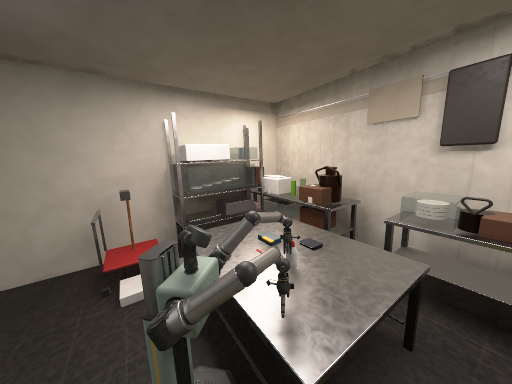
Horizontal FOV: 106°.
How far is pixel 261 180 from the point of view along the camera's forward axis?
3.955 meters

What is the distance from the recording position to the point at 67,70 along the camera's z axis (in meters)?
2.692

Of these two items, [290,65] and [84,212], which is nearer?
[290,65]

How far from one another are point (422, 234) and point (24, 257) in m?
5.521

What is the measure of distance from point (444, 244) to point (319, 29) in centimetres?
299.7

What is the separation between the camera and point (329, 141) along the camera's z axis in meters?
3.671

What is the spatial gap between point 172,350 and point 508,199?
3325 mm

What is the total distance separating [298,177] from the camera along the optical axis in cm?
444.4

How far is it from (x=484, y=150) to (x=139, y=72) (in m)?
4.479

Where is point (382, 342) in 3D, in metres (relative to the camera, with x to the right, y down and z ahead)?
(1.120, 1.332, 1.715)

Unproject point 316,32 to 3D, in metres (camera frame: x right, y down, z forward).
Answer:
(0.646, -1.704, 2.070)

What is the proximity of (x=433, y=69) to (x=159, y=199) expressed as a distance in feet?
14.557

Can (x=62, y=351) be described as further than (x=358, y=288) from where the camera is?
Yes

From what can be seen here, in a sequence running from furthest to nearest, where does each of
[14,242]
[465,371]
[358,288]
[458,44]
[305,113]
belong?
1. [305,113]
2. [14,242]
3. [458,44]
4. [465,371]
5. [358,288]

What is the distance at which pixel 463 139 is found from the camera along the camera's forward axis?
2.173 m

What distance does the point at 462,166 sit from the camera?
7.465 feet

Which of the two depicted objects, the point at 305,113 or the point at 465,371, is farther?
the point at 305,113

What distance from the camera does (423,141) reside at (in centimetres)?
253.8

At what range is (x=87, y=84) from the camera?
2.824 metres

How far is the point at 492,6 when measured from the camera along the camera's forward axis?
1783mm

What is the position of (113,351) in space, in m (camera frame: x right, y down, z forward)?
(-1.266, 1.417, 1.720)

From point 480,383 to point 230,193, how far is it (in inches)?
154.89

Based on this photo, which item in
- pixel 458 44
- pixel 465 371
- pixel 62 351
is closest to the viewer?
pixel 465 371
